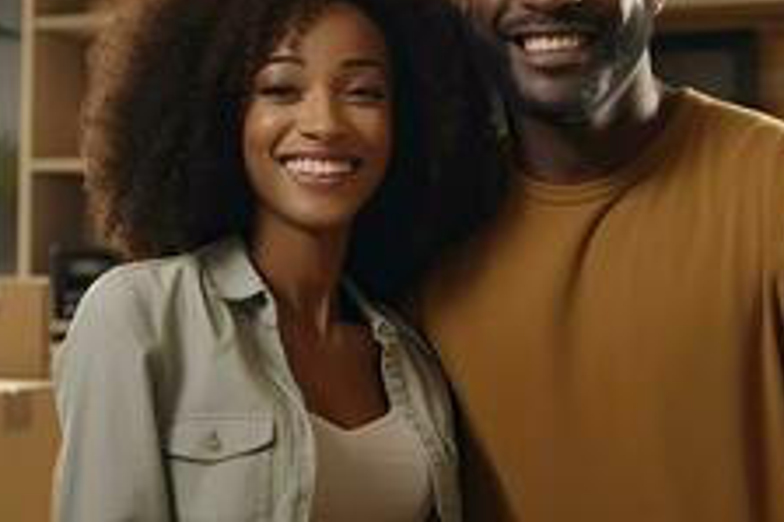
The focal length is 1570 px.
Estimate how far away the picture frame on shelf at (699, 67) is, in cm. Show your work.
Edges: (653, 66), (758, 66)
Actual span ≈ 26.6 cm
Apparent span = 758 − 653 = 105 px
Distance = focal length × actual span ÷ apparent span = 1570 × 26.6 ÷ 105 = 397.7 cm
